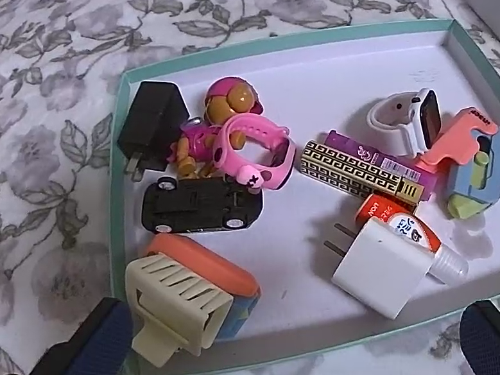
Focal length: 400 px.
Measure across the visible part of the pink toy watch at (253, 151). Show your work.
Physical span ≈ 4.7 cm
Edge pixels: (218, 133), (291, 170)
Apparent span = √((291 − 218)² + (170 − 133)²) = 82 px
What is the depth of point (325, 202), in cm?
25.2
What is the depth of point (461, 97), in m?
0.296
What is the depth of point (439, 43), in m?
0.327
